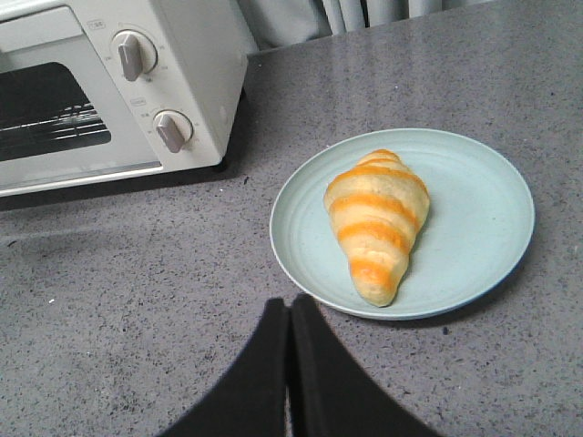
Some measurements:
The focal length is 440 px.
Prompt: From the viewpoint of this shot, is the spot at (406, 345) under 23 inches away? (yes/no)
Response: yes

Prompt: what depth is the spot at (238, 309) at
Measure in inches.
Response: It's roughly 13.8 inches from the lens.

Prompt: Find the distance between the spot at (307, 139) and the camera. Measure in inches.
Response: It's about 19.4 inches away.

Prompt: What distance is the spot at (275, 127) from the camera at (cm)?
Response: 52.4 centimeters.

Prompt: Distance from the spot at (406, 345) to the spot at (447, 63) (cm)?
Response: Best guess: 36.7 centimeters.

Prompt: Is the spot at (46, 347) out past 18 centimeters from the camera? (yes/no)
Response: yes

